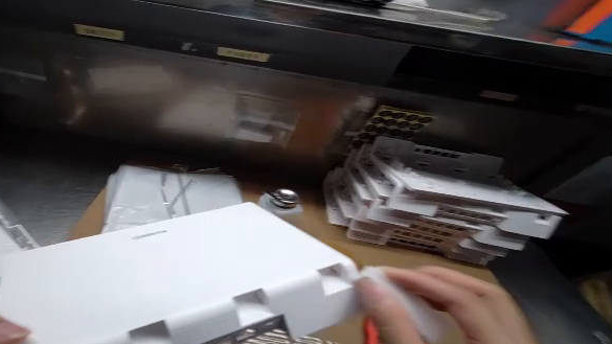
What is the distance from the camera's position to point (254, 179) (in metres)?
0.64

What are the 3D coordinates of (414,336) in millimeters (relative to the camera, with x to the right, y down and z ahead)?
(57, 124, 216)

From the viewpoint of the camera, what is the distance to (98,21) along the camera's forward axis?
485mm

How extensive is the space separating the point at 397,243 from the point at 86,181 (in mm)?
552

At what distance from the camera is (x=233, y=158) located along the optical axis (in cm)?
67.3

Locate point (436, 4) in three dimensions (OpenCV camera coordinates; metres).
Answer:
(0.152, -0.278, 0.478)

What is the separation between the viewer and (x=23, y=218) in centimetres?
38.8

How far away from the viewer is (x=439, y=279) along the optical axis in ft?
0.78

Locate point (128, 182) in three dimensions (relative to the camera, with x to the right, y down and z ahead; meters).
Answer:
(-0.295, 0.024, 0.497)

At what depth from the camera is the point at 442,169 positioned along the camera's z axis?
2.080ft

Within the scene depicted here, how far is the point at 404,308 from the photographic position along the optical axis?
0.23 meters

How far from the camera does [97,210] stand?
44.1 cm

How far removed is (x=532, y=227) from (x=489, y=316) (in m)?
0.42

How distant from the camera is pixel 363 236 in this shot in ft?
1.99
